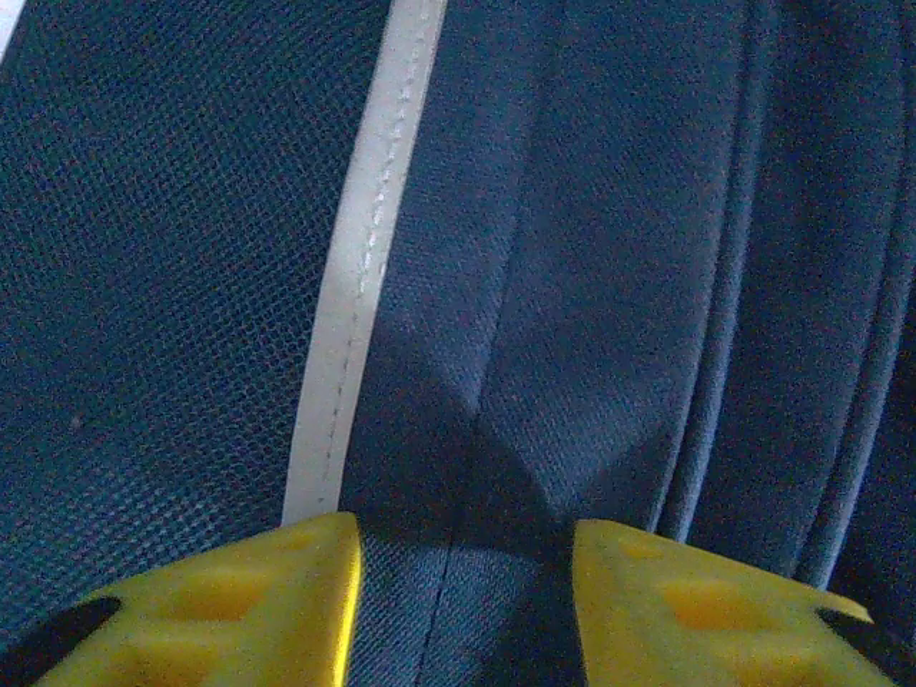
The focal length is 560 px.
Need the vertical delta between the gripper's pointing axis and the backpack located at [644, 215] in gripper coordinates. up 48 mm
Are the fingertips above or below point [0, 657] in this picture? above
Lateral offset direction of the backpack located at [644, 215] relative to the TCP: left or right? right
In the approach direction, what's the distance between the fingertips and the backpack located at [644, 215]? 34 mm
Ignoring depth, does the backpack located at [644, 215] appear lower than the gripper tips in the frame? no
